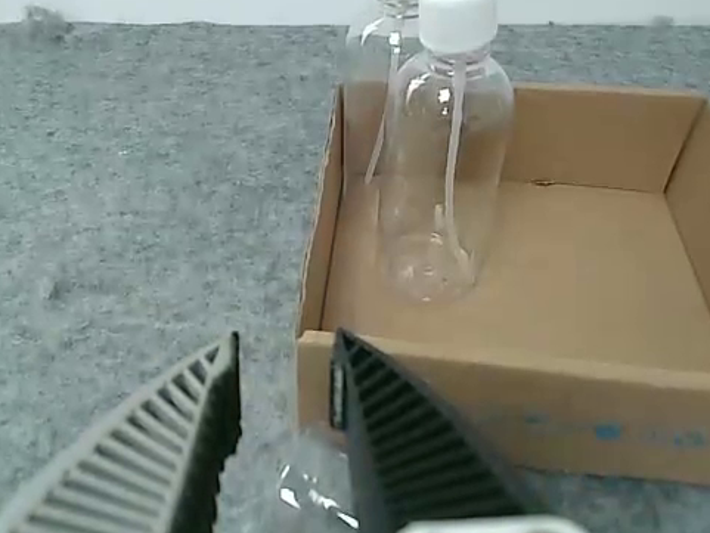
Please tell me the depth of the uncapped bottle at pixel <316, 493> as seen from the camera. (in centimeters) No need to be exact.
22 cm
Please tell me the depth of the spot at <501, 285> as seen from the camera. (in centimeters) No need to be exact.
30 cm
Please tell me the depth of the spot at <509, 238> as seen from the camera. (in centimeters) No need to be exact.
32 cm
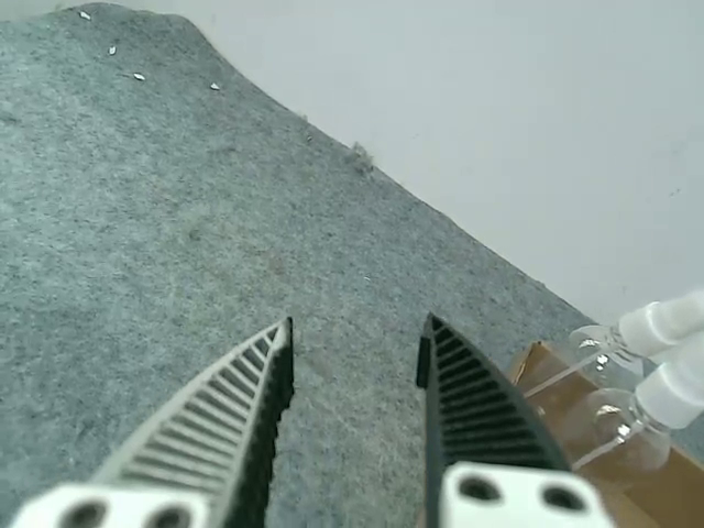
Please tell me the depth of the table at pixel <165, 220> as seen from the camera. (in centimeters) No need to be exact.
37 cm
Please tell me the depth of the spot at <273, 298> as seen from the camera. (in centimeters) No need to be exact.
36 cm
Please tell me the depth of the spot at <497, 510> as seen from the camera. (in centimeters) No need to be exact.
7 cm
